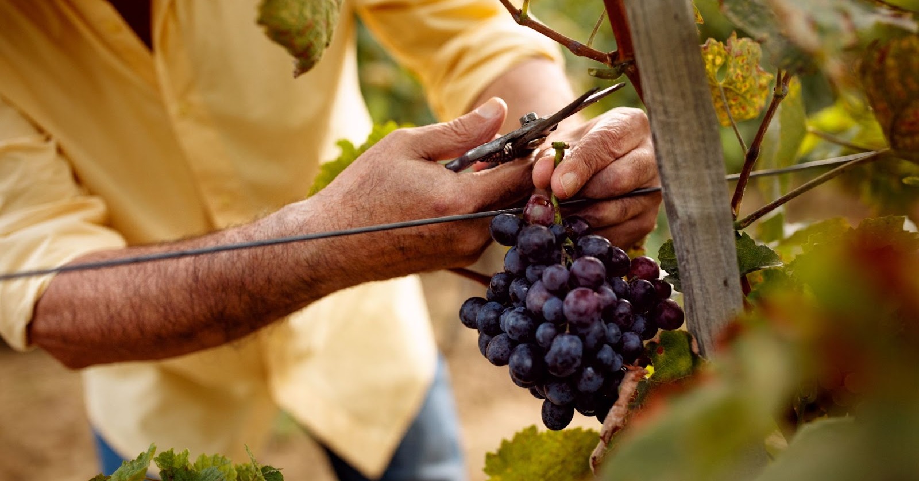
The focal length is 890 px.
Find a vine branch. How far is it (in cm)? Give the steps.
Pixel: (758, 139)
Edges: (730, 213), (786, 72)
Span in the image = √((786 - 730)² + (213 - 72)²) = 152 px
Real span ≈ 11.0 cm
Distance = focal length × real span / span in the image = 890 × 11.0 / 152 = 64.4 cm
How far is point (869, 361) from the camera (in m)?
0.43
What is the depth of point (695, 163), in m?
0.52
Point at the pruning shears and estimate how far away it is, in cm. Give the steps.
Pixel: (526, 134)
Edges: (454, 171), (623, 82)
Span in the image = √((623 - 454)² + (171 - 82)²) = 191 px
Real span ≈ 15.4 cm
Distance = focal length × real span / span in the image = 890 × 15.4 / 191 = 71.8 cm
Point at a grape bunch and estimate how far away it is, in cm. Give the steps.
Pixel: (568, 311)
Edges: (526, 205), (606, 412)
Span in the image = √((606 - 526)² + (412 - 205)²) = 222 px
Real span ≈ 15.3 cm
Distance = focal length × real span / span in the image = 890 × 15.3 / 222 = 61.3 cm
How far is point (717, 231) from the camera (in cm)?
53.4
